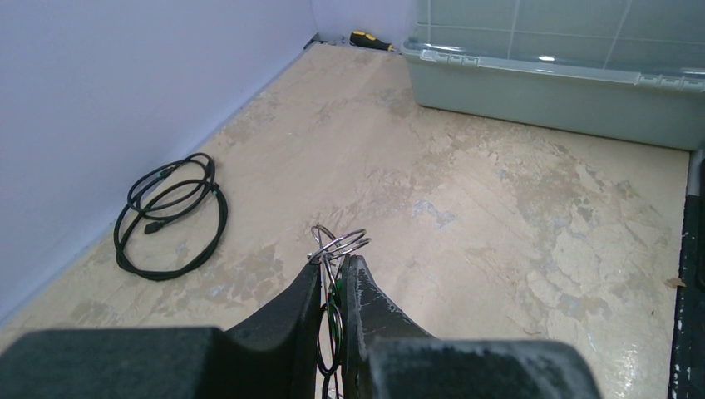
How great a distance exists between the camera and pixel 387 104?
63.8cm

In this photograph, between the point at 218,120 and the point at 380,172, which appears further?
the point at 218,120

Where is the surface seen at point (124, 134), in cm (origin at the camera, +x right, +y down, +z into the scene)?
(-37.6, -11.0, 56.9)

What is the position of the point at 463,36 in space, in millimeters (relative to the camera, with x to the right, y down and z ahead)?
(142, -225, 479)

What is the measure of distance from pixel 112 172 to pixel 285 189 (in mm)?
288

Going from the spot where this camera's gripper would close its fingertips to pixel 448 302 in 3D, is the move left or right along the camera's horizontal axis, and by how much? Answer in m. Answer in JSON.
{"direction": "right", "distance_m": 0.108}

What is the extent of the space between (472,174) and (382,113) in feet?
0.670

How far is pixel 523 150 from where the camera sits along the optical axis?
515 millimetres

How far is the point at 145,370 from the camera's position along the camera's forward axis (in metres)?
0.031

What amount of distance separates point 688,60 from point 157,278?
683 mm

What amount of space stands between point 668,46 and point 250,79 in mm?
678

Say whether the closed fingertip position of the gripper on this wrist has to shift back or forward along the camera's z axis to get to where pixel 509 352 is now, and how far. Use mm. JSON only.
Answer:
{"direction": "back", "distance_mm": 115}

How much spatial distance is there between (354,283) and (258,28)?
0.752 m

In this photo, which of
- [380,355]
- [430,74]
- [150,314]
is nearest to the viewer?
[380,355]

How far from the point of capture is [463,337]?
14.52 inches

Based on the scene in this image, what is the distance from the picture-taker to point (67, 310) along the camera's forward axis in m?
0.472

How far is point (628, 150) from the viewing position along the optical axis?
0.483m

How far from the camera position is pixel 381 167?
54.2 centimetres

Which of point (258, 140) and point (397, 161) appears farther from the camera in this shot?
point (258, 140)

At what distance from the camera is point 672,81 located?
1.288ft

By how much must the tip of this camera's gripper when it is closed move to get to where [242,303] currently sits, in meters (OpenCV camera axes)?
(-0.133, 0.099, 0.287)

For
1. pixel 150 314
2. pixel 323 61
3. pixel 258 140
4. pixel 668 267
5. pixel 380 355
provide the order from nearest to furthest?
pixel 380 355
pixel 668 267
pixel 150 314
pixel 258 140
pixel 323 61

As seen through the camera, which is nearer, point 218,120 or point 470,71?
point 470,71

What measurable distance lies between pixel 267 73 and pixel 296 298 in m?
0.771

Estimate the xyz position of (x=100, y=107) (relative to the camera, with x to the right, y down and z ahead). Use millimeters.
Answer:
(-386, -142, 528)

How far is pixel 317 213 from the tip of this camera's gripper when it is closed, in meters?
0.361

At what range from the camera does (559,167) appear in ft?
1.590
